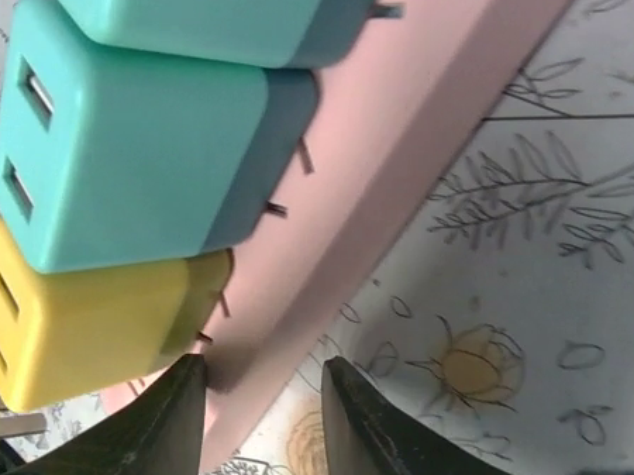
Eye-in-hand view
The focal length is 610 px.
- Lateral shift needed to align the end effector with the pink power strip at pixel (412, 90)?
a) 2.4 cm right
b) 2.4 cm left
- a)
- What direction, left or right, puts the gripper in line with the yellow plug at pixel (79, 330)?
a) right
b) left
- b)
